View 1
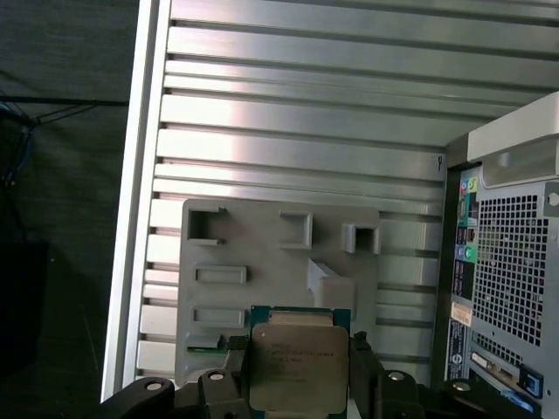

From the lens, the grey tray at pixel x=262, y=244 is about 382 mm away.
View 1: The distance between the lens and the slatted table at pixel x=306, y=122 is 393 mm.
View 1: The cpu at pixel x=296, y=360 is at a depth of 150 mm.
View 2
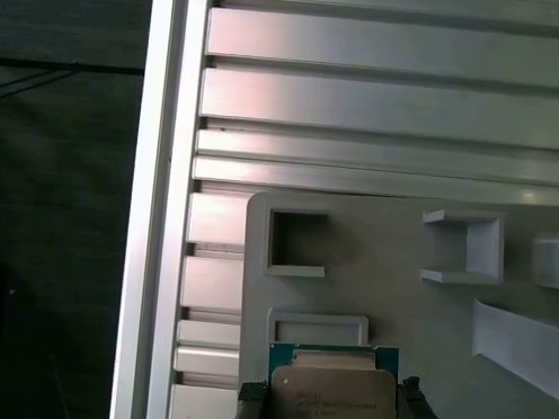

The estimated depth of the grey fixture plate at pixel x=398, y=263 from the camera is 267 mm.
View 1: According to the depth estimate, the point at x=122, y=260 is 387 mm from the camera.
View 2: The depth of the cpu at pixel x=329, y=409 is 147 mm.
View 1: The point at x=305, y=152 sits 392 mm from the camera.
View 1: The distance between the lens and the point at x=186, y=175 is 392 mm.
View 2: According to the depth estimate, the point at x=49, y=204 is 1178 mm from the camera.
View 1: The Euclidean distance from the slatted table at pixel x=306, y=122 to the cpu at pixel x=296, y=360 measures 296 mm.
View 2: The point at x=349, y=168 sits 281 mm from the camera.
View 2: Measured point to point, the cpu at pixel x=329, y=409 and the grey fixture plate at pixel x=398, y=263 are 137 mm apart.
